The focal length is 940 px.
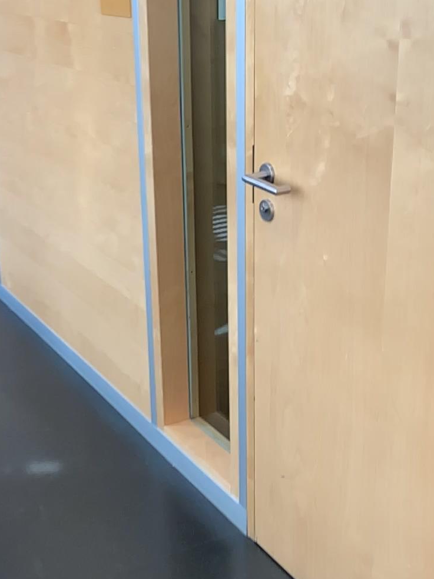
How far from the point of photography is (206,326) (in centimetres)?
307

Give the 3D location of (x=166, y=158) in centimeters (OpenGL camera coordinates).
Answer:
(-15, 38, -273)

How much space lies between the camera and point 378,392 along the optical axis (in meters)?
1.99

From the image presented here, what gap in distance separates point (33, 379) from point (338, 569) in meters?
1.66

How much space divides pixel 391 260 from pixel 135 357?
1422 mm

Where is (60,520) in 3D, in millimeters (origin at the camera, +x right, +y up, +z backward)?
(-448, -662, -2668)

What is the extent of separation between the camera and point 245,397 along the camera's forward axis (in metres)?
2.45

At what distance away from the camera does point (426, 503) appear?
1918mm

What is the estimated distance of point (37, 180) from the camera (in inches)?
140

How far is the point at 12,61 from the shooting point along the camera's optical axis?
358cm

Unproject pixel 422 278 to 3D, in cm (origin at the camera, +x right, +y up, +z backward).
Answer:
(38, 2, -180)

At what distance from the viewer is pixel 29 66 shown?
3.42 meters

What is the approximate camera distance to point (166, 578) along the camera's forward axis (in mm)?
2427

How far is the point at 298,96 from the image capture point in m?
2.03

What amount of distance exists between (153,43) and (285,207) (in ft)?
2.52
